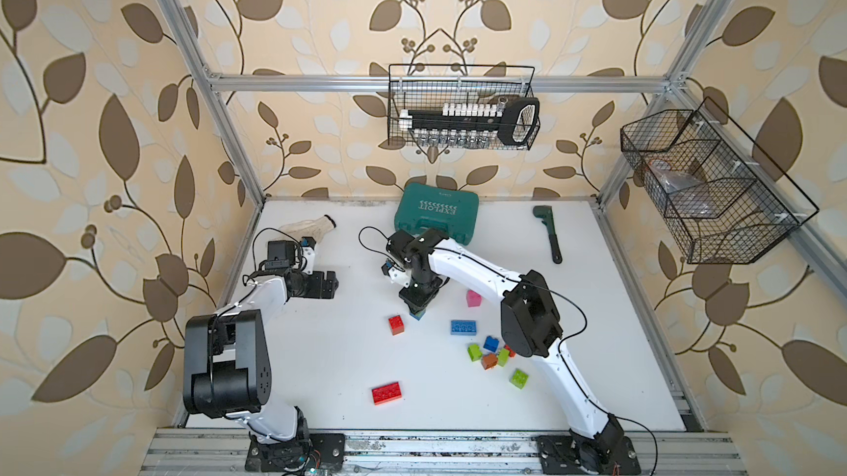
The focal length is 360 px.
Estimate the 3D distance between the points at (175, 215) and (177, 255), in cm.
9.3
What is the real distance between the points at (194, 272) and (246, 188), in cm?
37.6
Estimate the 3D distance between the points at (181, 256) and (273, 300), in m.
0.405
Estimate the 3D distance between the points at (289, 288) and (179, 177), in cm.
41.5
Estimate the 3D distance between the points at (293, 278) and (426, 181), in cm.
63.3
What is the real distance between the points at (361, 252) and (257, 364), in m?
0.442
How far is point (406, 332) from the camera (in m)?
0.936
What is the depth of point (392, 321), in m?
0.912
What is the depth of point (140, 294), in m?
0.739
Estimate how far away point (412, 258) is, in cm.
72.2
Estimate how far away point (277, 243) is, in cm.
75.9
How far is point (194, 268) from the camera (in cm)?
92.5
